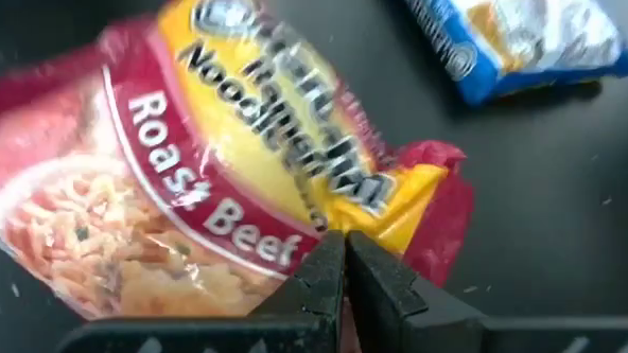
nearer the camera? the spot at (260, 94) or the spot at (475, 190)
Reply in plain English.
The spot at (260, 94) is closest.
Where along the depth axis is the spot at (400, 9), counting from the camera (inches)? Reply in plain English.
Roughly 7.7 in.
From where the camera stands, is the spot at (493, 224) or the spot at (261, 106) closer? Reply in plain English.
Pretty sure it's the spot at (261, 106).
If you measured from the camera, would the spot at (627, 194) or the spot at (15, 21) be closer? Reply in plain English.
The spot at (15, 21), I think.
